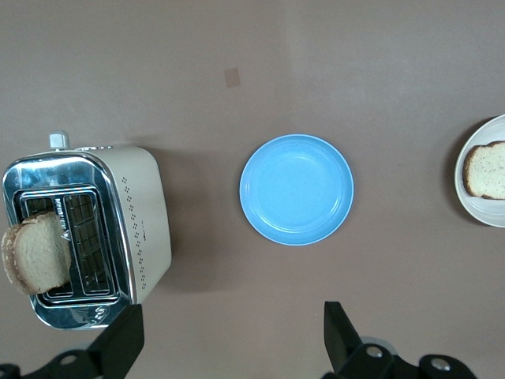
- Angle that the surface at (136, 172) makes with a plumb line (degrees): 0°
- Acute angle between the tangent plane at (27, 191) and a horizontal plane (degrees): 5°
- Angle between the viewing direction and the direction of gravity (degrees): 10°
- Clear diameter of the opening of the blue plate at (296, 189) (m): 0.184m
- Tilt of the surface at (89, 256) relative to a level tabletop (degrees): 56°
